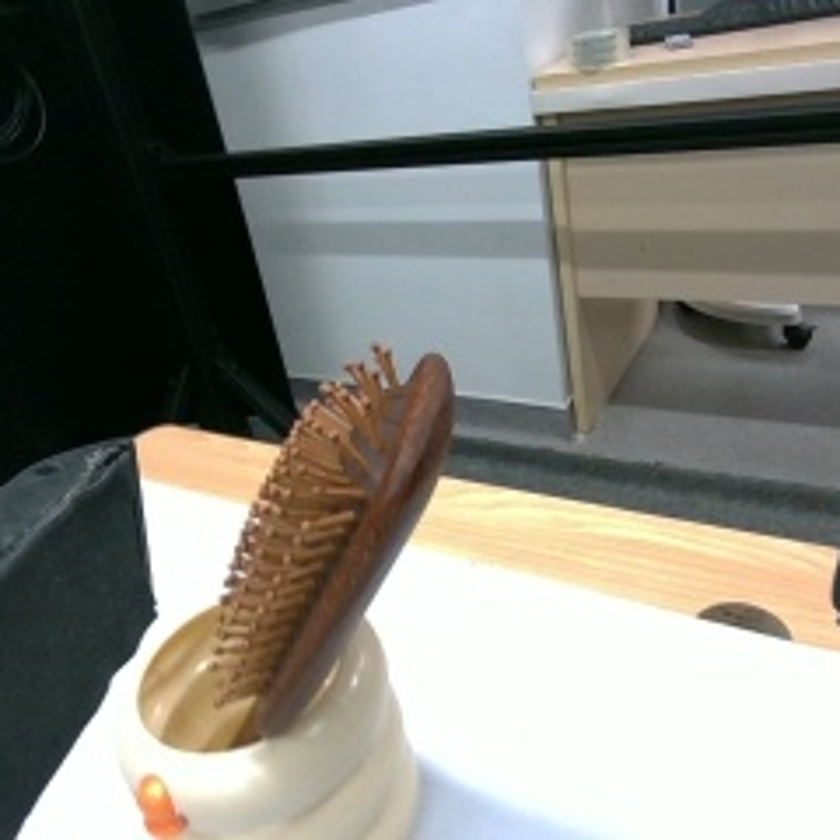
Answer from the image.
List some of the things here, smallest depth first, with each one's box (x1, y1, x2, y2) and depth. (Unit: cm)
1. wooden hairbrush: [210, 346, 452, 746]; 19.8 cm
2. cream ceramic pot: [112, 609, 420, 840]; 26.3 cm
3. white office chair: [686, 301, 816, 350]; 175.8 cm

